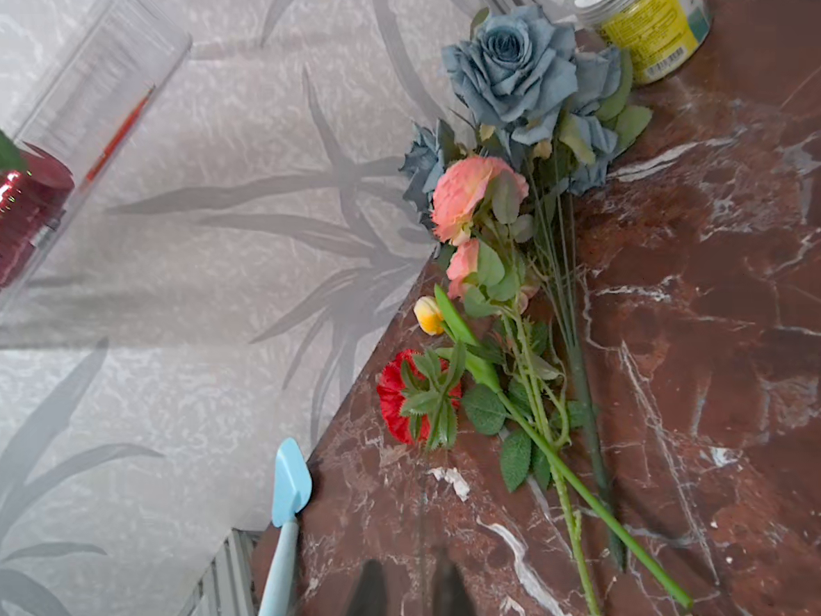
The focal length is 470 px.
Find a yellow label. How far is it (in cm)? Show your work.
Location: (645, 7)
Endpoints: (634, 3), (674, 66)
Size in pixels = √((674 - 634)² + (66 - 3)²) = 75 px
Physical size ≈ 6.3 cm
Distance = focal length × physical size / size in pixels = 470 × 6.3 / 75 = 39.5 cm
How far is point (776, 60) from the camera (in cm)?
33.6
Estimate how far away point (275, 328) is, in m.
0.58
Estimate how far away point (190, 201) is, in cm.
50.9
